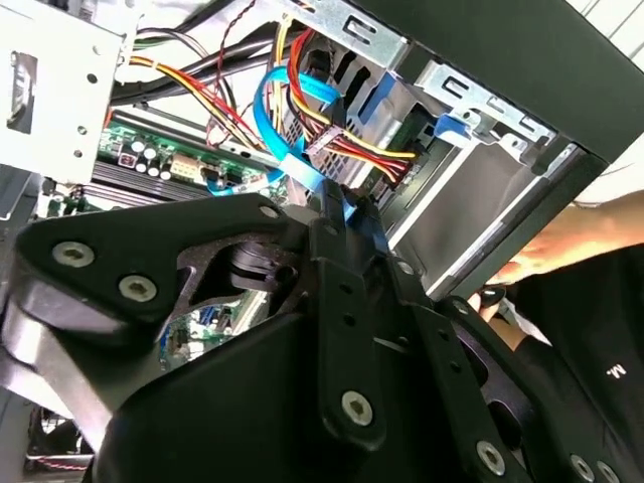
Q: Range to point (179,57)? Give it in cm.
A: about 27.4 cm
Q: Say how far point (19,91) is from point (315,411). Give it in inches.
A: about 5.5 in
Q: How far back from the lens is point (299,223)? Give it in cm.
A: about 11.7 cm
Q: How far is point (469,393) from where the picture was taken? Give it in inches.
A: about 3.1 in
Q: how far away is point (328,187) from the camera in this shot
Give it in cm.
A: about 14.7 cm
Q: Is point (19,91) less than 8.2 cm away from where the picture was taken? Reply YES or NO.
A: NO
